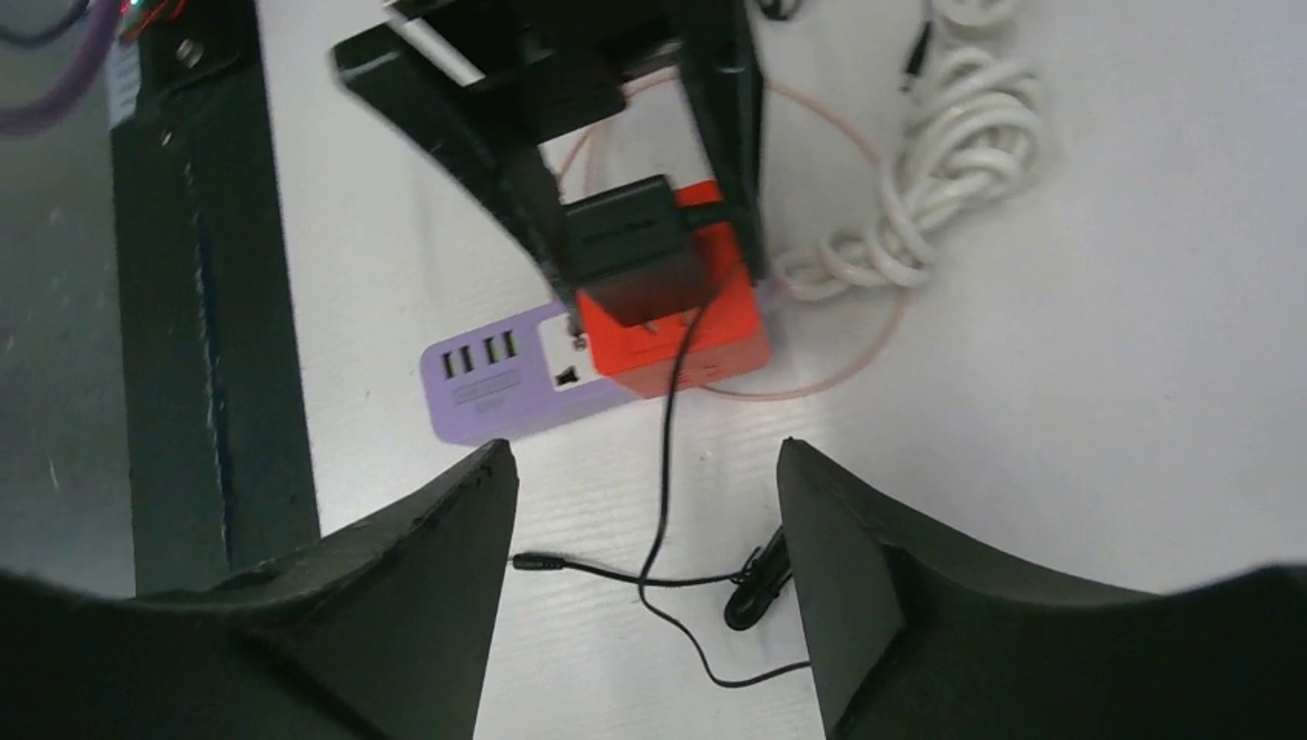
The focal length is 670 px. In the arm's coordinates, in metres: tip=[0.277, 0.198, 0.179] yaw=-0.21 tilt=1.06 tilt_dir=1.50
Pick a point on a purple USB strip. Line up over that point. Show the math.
Purple USB strip: pixel (497, 392)
Spot straight below the gripper: (737, 463)
Offset right in the image ~ -0.103 m
Offset up in the image ~ 0.032 m
Image right, in the arm's axes = (cos(yaw), sin(yaw)) = (cos(-0.21), sin(-0.21)) = (0.978, -0.208)
Image up, in the arm's axes = (-sin(yaw), cos(yaw)) = (0.208, 0.978)
Move = offset right * image right + offset up * image up = -0.103 * (0.978, -0.208) + 0.032 * (0.208, 0.978) = (-0.094, 0.053) m
Target = tip + move = (0.277, 0.198) + (-0.094, 0.053) = (0.183, 0.251) m
Length of the move = sqrt((-0.094)**2 + 0.053**2) = 0.108 m
Lined up before moving (within 0.02 m)? 0.108 >= 0.02, so no
